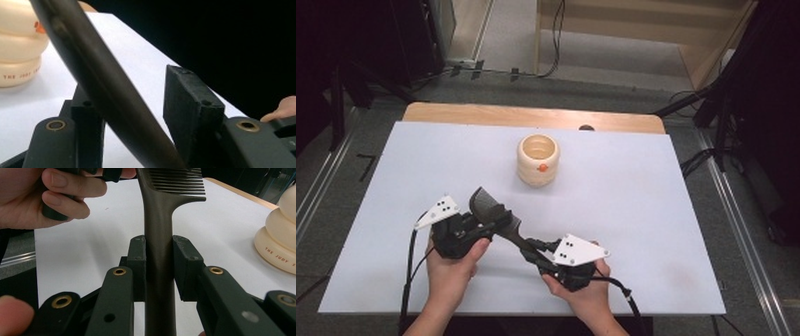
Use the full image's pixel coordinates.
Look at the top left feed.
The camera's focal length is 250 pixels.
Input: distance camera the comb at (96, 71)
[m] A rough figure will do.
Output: Somewhere near 0.06 m.
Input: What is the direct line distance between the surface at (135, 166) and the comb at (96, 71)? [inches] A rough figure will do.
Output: ~9 in
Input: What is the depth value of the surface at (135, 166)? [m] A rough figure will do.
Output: The depth is 0.27 m.
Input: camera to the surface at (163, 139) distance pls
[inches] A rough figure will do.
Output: I'd estimate 3 in.
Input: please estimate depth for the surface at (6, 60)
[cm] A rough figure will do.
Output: Approximately 23 cm.
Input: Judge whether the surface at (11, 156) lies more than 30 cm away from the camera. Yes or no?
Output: No
